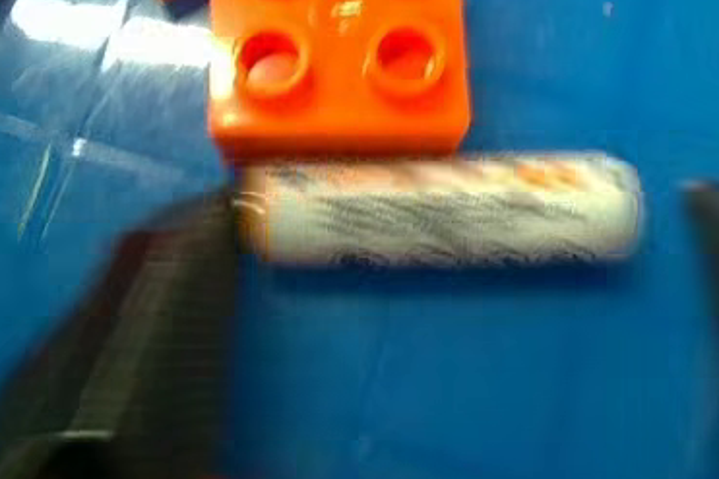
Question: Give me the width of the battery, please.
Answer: 0.013 m

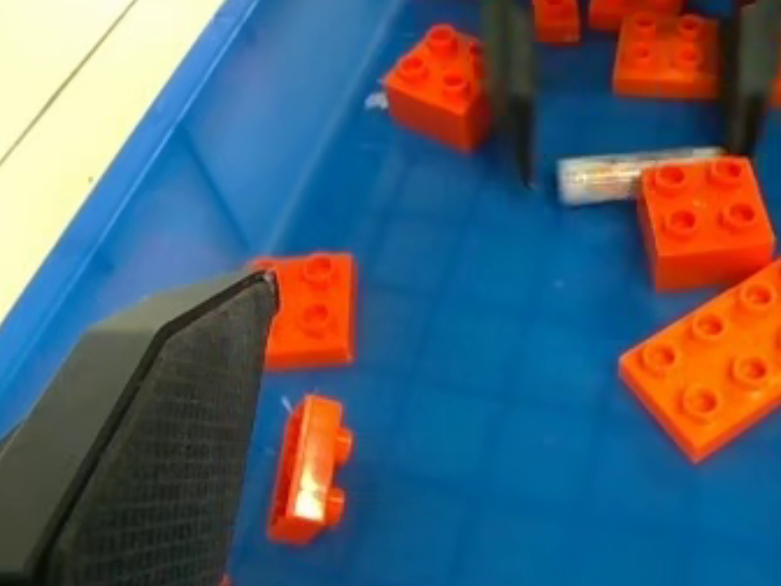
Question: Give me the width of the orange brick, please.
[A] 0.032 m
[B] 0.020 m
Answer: [A] 0.032 m

